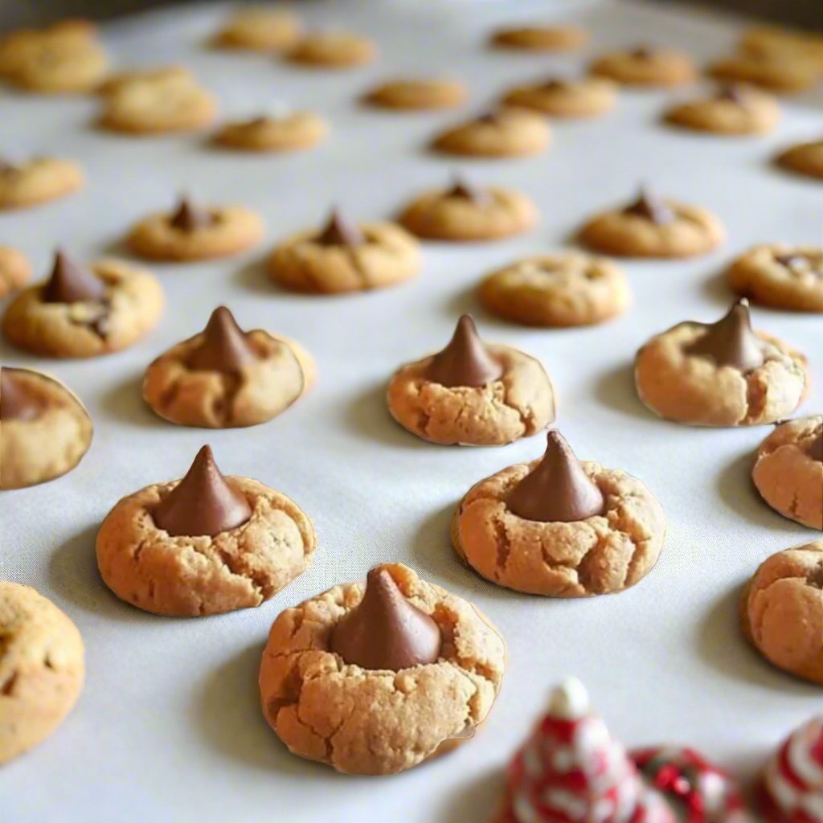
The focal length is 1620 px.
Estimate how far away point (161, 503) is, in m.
0.38
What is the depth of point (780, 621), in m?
0.34
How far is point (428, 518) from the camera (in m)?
0.39
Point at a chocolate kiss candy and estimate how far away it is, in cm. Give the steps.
Position in the image: (386, 629)
Edge pixels: (343, 617), (440, 646)
Size in the image = √((440 − 343)² + (646 − 617)²) = 101 px
Physical size ≈ 2.1 cm
Distance = focal length × physical size / size in the image = 1620 × 2.1 / 101 = 33.7 cm
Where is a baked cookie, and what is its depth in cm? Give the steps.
Position in the image: (379, 673)
Edge pixels: (261, 694), (505, 650)
Size in the image = √((505 − 261)² + (694 − 650)²) = 248 px
Physical size ≈ 5.1 cm
Distance = focal length × physical size / size in the image = 1620 × 5.1 / 248 = 33.3 cm
